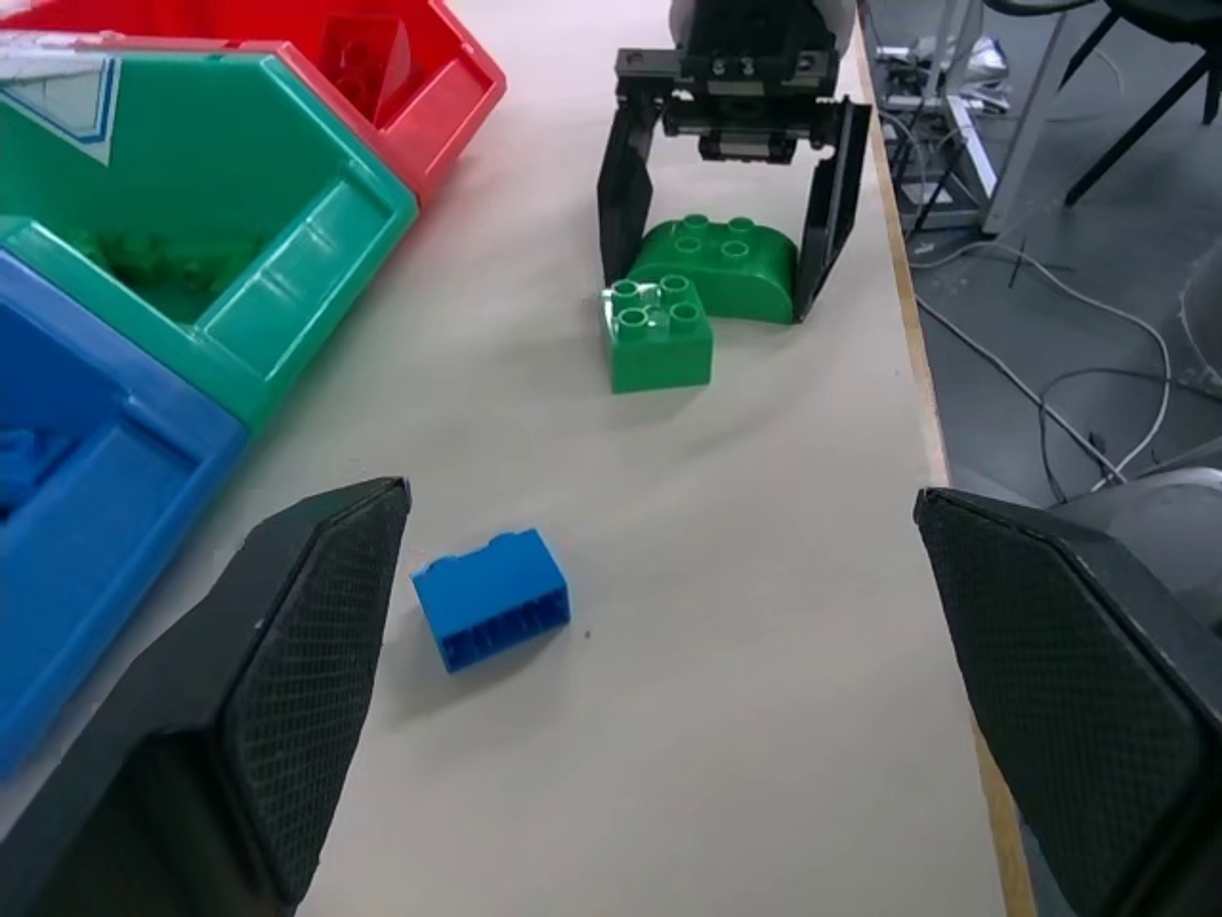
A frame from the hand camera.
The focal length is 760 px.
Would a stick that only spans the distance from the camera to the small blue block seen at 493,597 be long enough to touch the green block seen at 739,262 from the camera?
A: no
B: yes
A
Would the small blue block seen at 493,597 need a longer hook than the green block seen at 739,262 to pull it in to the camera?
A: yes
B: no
B
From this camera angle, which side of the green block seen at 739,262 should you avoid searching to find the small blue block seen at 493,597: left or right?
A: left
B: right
B
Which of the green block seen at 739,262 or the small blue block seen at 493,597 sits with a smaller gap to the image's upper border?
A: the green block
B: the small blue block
A
